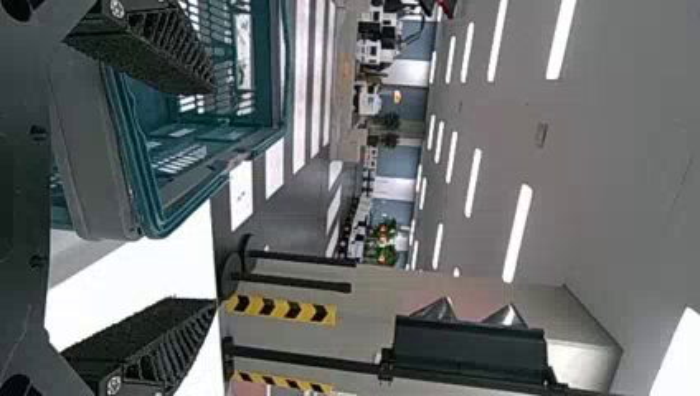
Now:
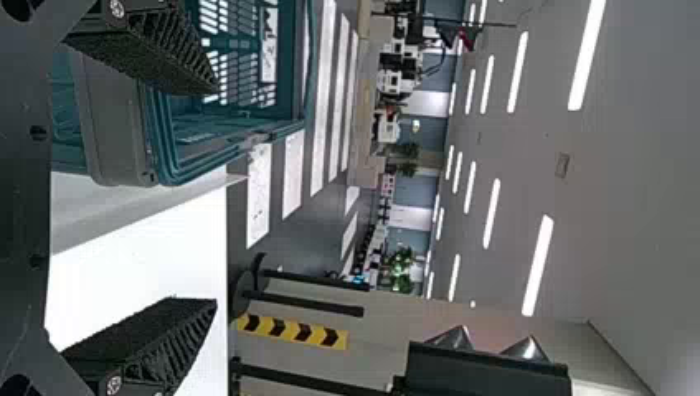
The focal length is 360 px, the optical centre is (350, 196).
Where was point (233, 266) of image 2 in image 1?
[220, 247]
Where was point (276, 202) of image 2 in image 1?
[259, 182]
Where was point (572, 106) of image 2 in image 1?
[549, 75]
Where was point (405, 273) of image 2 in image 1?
[390, 243]
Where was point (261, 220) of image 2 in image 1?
[245, 201]
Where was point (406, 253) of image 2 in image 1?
[391, 224]
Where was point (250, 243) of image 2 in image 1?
[235, 225]
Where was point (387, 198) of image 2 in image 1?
[370, 170]
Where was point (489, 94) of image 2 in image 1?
[469, 63]
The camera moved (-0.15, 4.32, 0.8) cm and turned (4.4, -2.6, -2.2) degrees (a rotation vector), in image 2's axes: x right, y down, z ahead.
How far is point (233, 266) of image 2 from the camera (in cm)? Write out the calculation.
In image 1: (220, 247)
Lens distortion: small
With the camera's turn undone = (220, 247) rotated by (-4.4, 2.6, 2.2) degrees = (234, 270)
Parallax in y = 270 - 266 = 4 px, too small to triangulate
Depth by eye ≈ 240.6 cm
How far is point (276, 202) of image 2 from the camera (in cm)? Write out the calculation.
In image 1: (259, 182)
Lens distortion: small
With the camera's turn undone = (259, 182) rotated by (-4.4, 2.6, 2.2) degrees = (276, 207)
Parallax in y = 207 - 202 = 5 px, too small to triangulate
Depth by eye ≈ 307.1 cm
